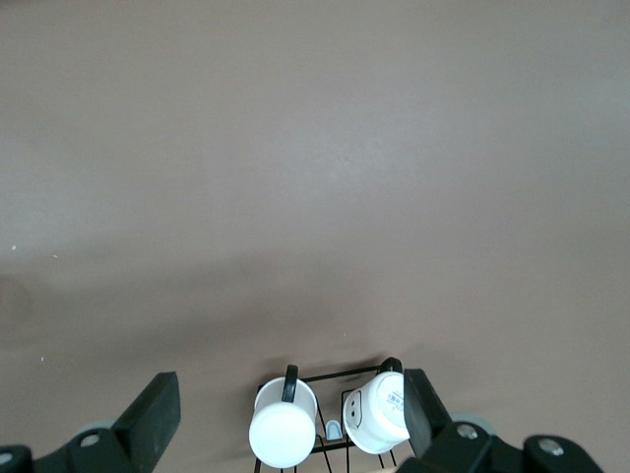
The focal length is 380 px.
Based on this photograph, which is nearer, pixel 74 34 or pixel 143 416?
pixel 143 416

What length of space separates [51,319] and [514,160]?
2.601 ft

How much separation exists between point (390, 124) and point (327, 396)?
460 mm

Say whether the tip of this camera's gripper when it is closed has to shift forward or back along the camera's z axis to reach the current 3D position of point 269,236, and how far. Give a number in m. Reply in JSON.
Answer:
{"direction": "forward", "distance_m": 0.448}

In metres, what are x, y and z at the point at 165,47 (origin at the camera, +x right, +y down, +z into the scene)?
(-0.230, -0.289, 0.574)

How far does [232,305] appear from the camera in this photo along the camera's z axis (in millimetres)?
620

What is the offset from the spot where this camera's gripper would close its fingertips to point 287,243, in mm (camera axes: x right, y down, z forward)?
(-37, -50, 451)

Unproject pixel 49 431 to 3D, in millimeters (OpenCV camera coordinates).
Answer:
(-444, 320, 626)

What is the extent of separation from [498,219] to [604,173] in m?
0.193

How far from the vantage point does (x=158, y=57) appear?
0.575 meters

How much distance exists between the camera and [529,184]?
621 mm

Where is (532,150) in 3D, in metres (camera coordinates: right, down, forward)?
(0.349, -0.143, 0.615)

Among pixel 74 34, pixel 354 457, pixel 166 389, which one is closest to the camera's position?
pixel 166 389

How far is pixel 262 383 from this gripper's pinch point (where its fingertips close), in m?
0.513

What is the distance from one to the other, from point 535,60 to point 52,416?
3.199 feet

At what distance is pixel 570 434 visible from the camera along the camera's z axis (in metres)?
0.672

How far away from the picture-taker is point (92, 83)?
0.574 meters

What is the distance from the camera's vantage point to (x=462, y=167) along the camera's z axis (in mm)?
614

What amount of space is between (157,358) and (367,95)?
543mm

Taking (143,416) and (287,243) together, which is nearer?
(143,416)

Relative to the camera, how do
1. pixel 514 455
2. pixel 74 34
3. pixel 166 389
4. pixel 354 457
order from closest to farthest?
pixel 514 455, pixel 166 389, pixel 74 34, pixel 354 457

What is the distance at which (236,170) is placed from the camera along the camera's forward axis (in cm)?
59.9

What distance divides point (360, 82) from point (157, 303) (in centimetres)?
47.8

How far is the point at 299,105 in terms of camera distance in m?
0.592

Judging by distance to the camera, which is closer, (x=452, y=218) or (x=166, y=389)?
(x=166, y=389)

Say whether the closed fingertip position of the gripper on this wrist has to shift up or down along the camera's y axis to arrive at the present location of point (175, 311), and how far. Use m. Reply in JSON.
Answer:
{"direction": "down", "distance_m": 0.060}

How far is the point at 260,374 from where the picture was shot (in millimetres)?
634
